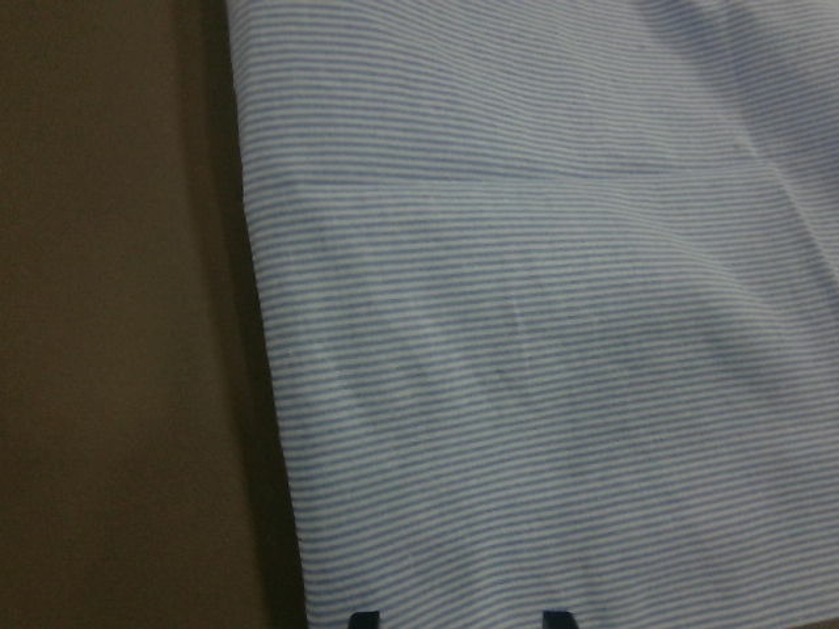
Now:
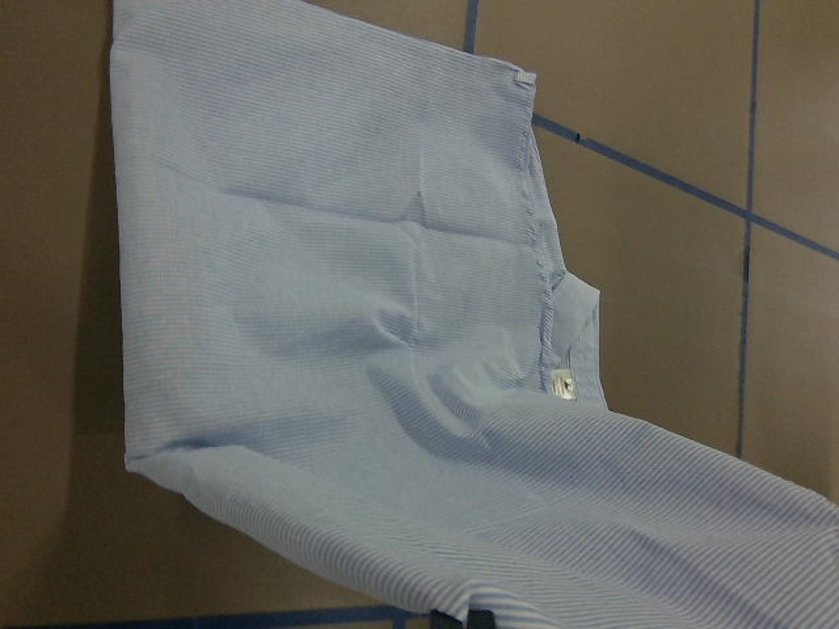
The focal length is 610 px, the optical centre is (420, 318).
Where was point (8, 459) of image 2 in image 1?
out of view
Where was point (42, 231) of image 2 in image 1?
[184, 367]
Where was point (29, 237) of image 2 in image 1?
[155, 380]
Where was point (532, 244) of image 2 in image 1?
out of view
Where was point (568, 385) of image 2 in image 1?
out of view
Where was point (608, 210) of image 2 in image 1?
out of view
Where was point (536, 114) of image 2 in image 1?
out of view
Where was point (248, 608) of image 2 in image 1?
out of view
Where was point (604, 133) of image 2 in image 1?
out of view
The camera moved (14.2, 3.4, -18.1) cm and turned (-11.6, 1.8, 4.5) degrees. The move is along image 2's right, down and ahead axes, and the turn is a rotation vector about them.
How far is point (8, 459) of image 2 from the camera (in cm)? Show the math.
Same point in image 1: out of view, so can't triangulate
Depth ≈ 31.8 cm
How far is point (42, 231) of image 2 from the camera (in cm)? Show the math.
Same point in image 1: (184, 367)
Lens distortion: small
With the camera's turn undone = (184, 367) rotated by (11.6, -1.8, -4.5) degrees = (161, 262)
Parallax in x = 161 - 42 = 119 px
Pixels from centre = 161 - 420 = -259 px
Depth = (focal length × move right - pixels from centre × move ahead) / parallax = (610 × 14.2 - (-259) × (-18.1)) / 119 = (8662 - 4687.9) / 119 = 3974.1 / 119 = 33.4 cm
